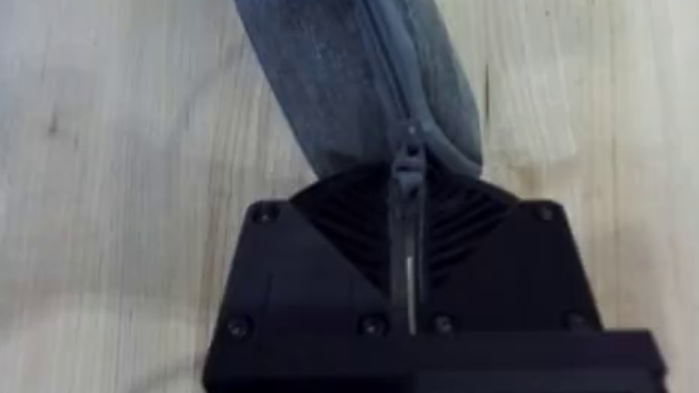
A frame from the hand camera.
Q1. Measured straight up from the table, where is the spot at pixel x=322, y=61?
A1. 7.9 cm

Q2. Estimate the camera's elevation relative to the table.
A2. 26.5 cm

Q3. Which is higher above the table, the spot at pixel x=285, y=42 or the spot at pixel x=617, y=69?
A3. the spot at pixel x=285, y=42

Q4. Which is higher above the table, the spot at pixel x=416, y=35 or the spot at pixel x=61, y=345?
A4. the spot at pixel x=416, y=35

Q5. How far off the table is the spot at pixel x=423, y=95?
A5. 9.5 cm

